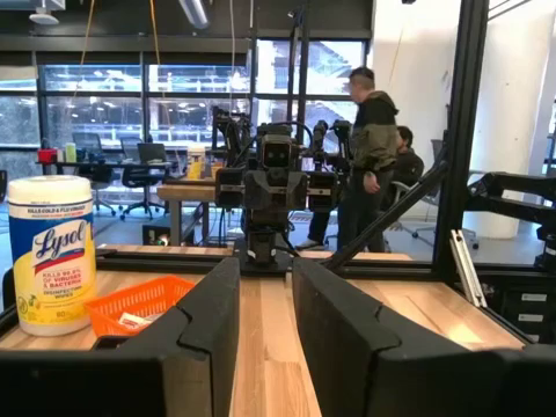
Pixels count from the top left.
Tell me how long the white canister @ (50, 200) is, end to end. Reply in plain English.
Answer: 223 millimeters or so.
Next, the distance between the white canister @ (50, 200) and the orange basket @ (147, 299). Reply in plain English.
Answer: That's roughly 202 millimeters.
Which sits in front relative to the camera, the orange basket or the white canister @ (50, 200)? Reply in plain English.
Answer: Closer: the white canister
